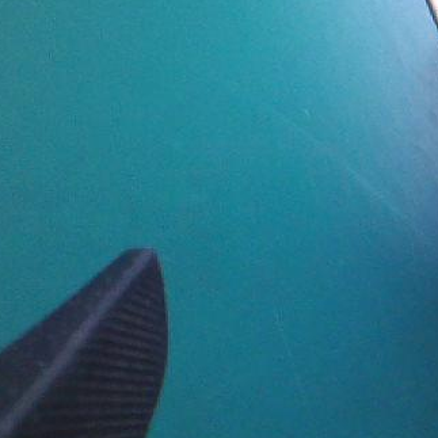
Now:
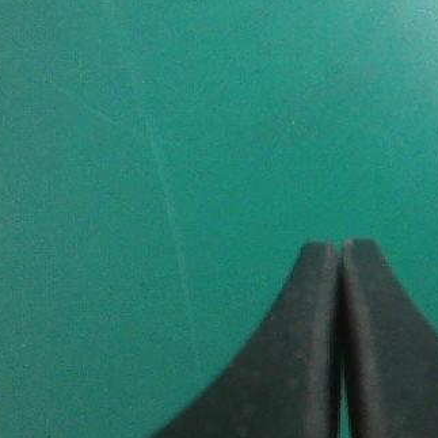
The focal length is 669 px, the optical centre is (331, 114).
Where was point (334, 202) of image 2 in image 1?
out of view
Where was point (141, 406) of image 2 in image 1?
out of view
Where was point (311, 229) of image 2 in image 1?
out of view
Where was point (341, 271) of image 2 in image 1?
on the gripper
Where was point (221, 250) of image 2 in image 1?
out of view
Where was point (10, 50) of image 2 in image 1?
out of view
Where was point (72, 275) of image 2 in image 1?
out of view
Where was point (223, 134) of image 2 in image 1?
out of view
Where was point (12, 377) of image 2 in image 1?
out of view
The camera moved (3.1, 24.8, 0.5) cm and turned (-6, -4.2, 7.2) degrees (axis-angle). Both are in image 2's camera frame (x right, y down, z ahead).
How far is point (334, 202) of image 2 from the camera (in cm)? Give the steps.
In image 1: out of view, so can't triangulate
Depth ≈ 31.8 cm
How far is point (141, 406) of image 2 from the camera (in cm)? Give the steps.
In image 1: out of view, so can't triangulate
Depth ≈ 35.5 cm
